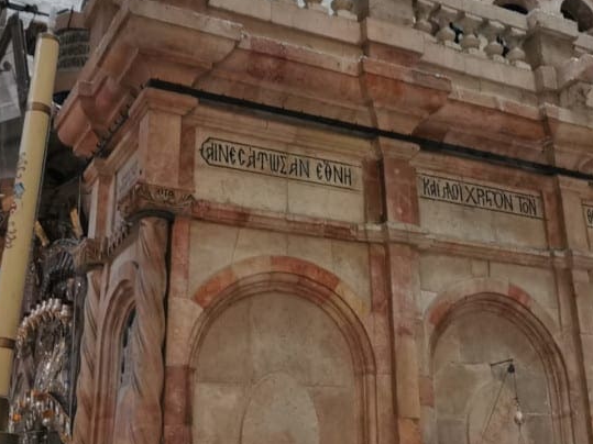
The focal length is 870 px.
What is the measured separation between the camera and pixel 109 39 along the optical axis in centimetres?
835

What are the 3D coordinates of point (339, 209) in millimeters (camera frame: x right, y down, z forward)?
(433, -127, 8707)

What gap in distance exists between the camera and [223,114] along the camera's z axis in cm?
834

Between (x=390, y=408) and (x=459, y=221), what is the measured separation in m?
2.31

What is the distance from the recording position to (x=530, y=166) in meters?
10.00

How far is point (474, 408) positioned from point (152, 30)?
4.88m

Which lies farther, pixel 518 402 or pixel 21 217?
pixel 518 402

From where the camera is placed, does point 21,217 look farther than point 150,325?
No

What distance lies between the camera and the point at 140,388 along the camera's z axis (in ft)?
23.6

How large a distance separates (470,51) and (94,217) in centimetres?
460

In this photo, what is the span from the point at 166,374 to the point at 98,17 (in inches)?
171

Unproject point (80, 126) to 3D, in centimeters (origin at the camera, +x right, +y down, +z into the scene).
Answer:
(-228, -101, 950)

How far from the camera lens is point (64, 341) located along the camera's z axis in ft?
33.8

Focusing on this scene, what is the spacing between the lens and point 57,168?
36.6 feet

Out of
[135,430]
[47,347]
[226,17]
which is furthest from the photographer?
[47,347]

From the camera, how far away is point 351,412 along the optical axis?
8.18 m

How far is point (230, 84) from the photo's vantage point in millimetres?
8402

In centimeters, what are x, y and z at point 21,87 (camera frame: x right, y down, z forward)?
(-325, -161, 1068)

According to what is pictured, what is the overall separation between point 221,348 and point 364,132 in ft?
8.94

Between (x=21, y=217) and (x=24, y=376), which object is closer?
(x=21, y=217)

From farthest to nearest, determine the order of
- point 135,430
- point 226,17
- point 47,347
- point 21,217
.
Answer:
point 47,347
point 226,17
point 135,430
point 21,217

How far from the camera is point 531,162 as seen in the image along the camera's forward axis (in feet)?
32.9

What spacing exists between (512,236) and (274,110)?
312cm
